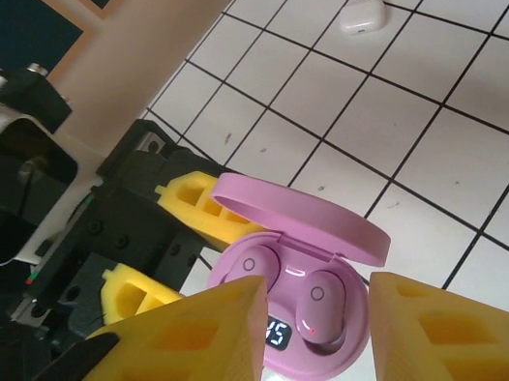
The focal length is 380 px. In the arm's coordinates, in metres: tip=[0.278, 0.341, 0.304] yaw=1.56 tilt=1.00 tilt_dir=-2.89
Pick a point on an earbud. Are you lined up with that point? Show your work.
Earbud: at (319, 318)
Where the gripper would land if lowered straight down: (349, 304)
Error right in the picture ≈ -0.008 m
Error up in the picture ≈ -0.004 m
Picture right, in the arm's axes = (cos(yaw), sin(yaw)) = (cos(1.56), sin(1.56)) = (0.011, 1.000)
Picture up, in the arm's axes = (-sin(yaw), cos(yaw)) = (-1.000, 0.011)
Move = error right × picture right + error up × picture up = -0.008 × (0.011, 1.000) + (-0.004) × (-1.000, 0.011) = (0.004, -0.008) m
Goal = tip + move = (0.278, 0.341) + (0.004, -0.008) = (0.282, 0.333) m
Distance to move = √(0.004² + (-0.008)²) = 0.009 m
Lined up (within 0.02 m)? 0.009 < 0.02, so yes
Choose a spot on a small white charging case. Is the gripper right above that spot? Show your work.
Small white charging case: at (366, 15)
Where the gripper would land if lowered straight down: (349, 304)
Error right in the picture ≈ -0.030 m (measured parallel to the ground, though from here the point appears right of the landing spot)
Error up in the picture ≈ 0.366 m
Picture right, in the arm's axes = (cos(yaw), sin(yaw)) = (cos(1.56), sin(1.56)) = (0.011, 1.000)
Picture up, in the arm's axes = (-sin(yaw), cos(yaw)) = (-1.000, 0.011)
Move = error right × picture right + error up × picture up = -0.030 × (0.011, 1.000) + 0.366 × (-1.000, 0.011) = (-0.366, -0.026) m
Goal = tip + move = (0.278, 0.341) + (-0.366, -0.026) = (-0.088, 0.315) m
Distance to move = √((-0.366)² + (-0.026)²) = 0.367 m
Lined up (within 0.02 m)? 0.367 ≥ 0.02, so no
